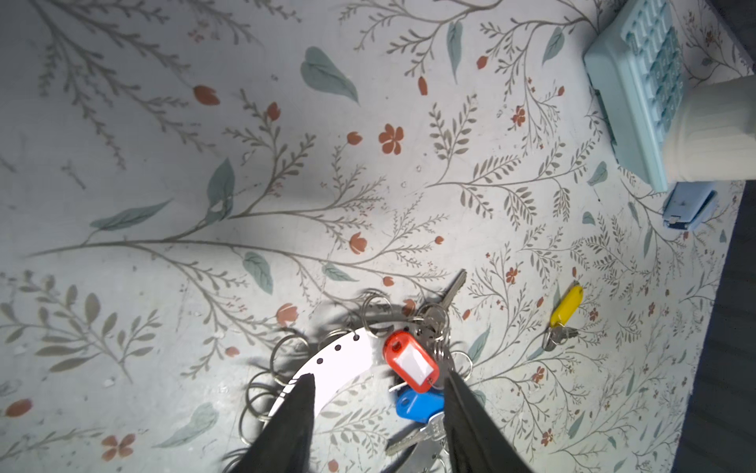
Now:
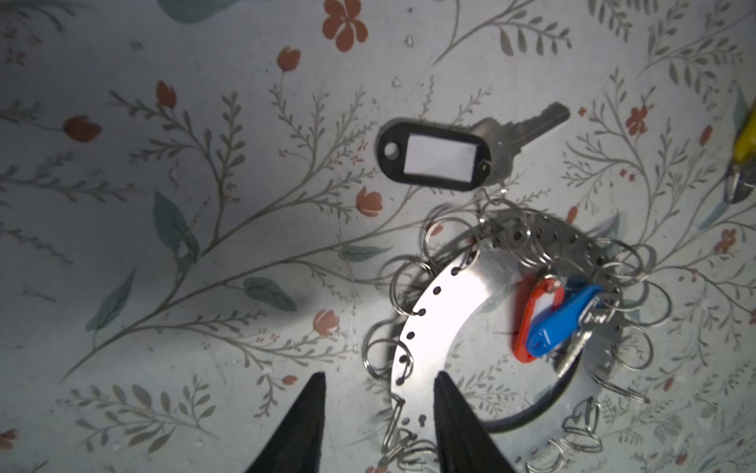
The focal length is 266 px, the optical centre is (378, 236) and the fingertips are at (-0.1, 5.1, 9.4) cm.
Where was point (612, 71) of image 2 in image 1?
[506, 242]
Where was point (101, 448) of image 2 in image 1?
[3, 344]
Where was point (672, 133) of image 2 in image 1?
[525, 292]
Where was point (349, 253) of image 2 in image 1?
[329, 270]
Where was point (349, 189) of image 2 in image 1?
[350, 228]
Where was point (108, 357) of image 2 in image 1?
[90, 257]
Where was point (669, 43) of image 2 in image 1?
[533, 243]
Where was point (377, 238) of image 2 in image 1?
[351, 269]
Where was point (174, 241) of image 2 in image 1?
[216, 197]
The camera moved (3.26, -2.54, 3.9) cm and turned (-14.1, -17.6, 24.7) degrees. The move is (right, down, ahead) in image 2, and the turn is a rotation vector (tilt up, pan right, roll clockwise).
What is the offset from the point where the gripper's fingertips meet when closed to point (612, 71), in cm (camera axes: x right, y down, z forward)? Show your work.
In image 1: (506, 242)
Lens distortion: small
With the camera's turn undone = (506, 242) rotated by (14.1, 17.6, -24.7) degrees = (609, 78)
Parallax in y = 78 - 71 = 7 px, too small to triangulate
Estimated depth ≈ 12.0 cm
Right of the camera ≈ 10.6 cm
Down from the camera ≈ -7.0 cm
From the fingertips = (right, down, depth) - fingertips = (10.6, -7.0, 12.0) - (-0.1, 5.1, 9.4) = (10.7, -12.1, 2.6) cm
Would closing now pinch that exact spot? no
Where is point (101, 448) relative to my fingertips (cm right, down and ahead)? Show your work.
In image 1: (3, 344)
Lens distortion: small
With the camera's turn undone = (3, 344) rotated by (14.1, 17.6, -24.7) degrees = (234, 341)
Parallax in x = 234 - 101 = 133 px
Pixels from centre = 234 - 378 = -144 px
Depth = (focal length × move right - pixels from centre × move ahead) / parallax = (266 × 3.26 - (-144) × 3.9) / 133 = (867.16 - (-561.6)) / 133 = 1428.76 / 133 = 10.7 cm
Right of the camera ≈ -11.2 cm
Down from the camera ≈ 8.0 cm
From the fingertips = (right, down, depth) - fingertips = (-11.2, 8.0, 10.7) - (-0.1, 5.1, 9.4) = (-11.1, 2.9, 1.3) cm
Would closing now pinch that exact spot? no
